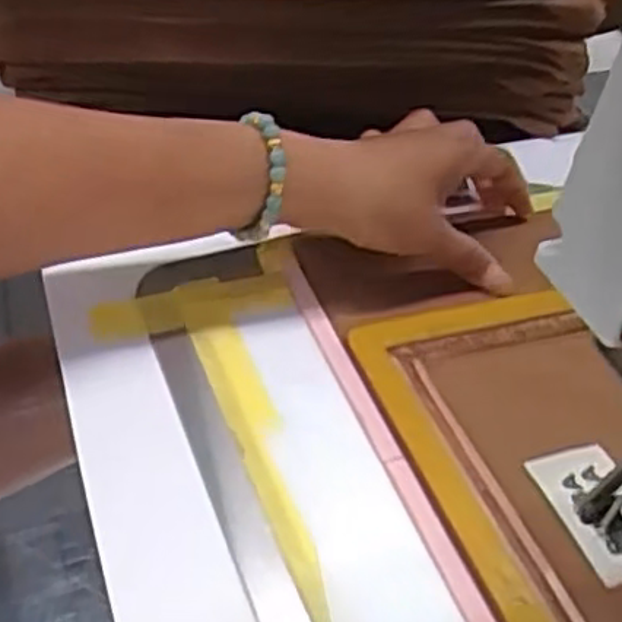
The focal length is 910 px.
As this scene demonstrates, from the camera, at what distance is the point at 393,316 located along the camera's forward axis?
44.6cm

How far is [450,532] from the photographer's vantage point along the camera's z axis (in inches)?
14.64

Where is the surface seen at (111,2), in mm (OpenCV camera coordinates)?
(-108, -169, 480)

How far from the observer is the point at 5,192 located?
0.330 metres

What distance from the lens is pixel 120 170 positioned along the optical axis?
1.186 feet

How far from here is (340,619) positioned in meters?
0.333

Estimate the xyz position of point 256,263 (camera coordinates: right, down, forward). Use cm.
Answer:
(-2.8, -2.5, 46.7)

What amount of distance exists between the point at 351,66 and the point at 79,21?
0.526 ft

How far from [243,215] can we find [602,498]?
181 millimetres

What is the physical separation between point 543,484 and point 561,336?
9.1 cm

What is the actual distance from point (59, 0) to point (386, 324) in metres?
0.248

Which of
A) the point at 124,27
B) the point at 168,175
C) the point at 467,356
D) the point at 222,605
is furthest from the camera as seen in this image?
the point at 124,27

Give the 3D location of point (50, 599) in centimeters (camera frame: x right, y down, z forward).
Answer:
(-9.5, 10.4, 32.8)

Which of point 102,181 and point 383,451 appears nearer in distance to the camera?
point 102,181

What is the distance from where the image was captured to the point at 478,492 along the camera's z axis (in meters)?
0.388

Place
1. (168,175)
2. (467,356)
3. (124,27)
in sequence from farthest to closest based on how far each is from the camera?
(124,27) → (467,356) → (168,175)

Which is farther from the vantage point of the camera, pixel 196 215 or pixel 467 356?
pixel 467 356

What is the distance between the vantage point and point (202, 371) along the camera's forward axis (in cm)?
41.1

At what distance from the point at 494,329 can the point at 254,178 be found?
0.144 meters

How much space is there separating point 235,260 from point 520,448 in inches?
6.54

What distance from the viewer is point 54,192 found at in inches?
13.60

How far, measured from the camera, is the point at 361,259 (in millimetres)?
471

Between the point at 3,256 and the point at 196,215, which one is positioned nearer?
the point at 3,256
